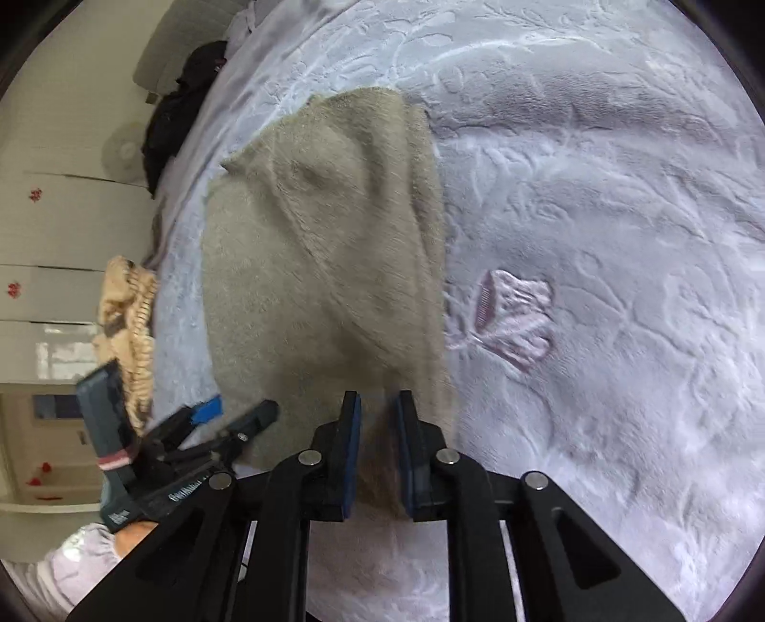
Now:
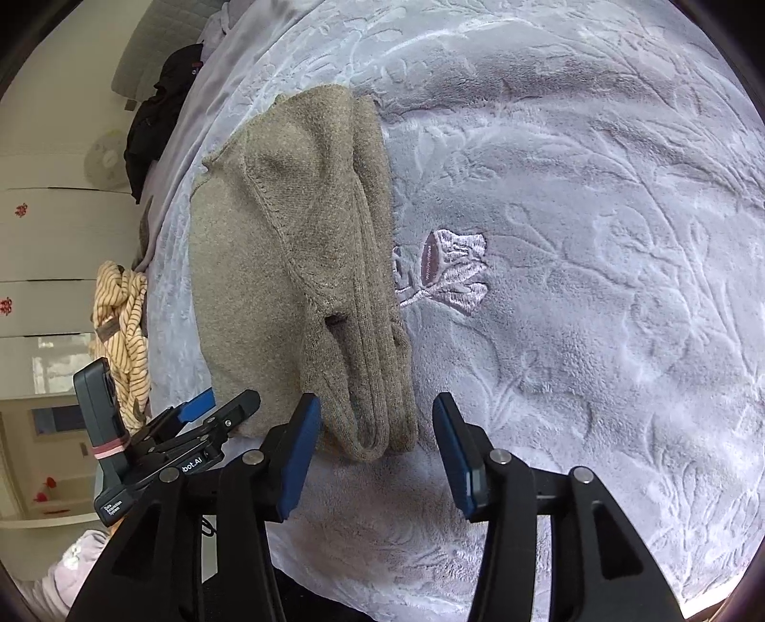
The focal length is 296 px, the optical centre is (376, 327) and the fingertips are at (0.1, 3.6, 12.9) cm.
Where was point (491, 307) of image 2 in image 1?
[552, 367]
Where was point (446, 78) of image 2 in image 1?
[510, 95]
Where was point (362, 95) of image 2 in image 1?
[411, 104]
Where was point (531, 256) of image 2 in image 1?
[600, 314]
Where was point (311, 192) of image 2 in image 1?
[357, 214]
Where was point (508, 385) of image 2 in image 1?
[559, 449]
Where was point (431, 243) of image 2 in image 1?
[488, 285]
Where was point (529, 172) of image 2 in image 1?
[602, 217]
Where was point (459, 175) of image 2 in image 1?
[525, 211]
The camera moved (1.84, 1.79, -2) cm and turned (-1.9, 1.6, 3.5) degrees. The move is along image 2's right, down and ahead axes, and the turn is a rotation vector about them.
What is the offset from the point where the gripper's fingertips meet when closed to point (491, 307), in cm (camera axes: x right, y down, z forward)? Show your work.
Same point in image 1: (552, 367)
Lens distortion: too large to triangulate
Depth by eye ≈ 13.1 cm
Right of the camera ≈ 5.4 cm
Down from the camera ≈ -0.9 cm
Offset = (right, down, depth) - fingertips = (5.4, -0.9, 13.1) - (0.1, 3.6, 12.9) = (5.3, -4.5, 0.2) cm
Between the fingers? no
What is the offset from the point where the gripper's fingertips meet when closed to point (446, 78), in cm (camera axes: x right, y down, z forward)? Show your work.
Same point in image 1: (510, 95)
Lens distortion: too large to triangulate
Depth by eye ≈ 12.7 cm
Right of the camera ≈ 4.3 cm
Down from the camera ≈ -15.0 cm
Offset = (right, down, depth) - fingertips = (4.3, -15.0, 12.7) - (0.1, 3.6, 12.9) = (4.2, -18.6, -0.2) cm
Between the fingers? no
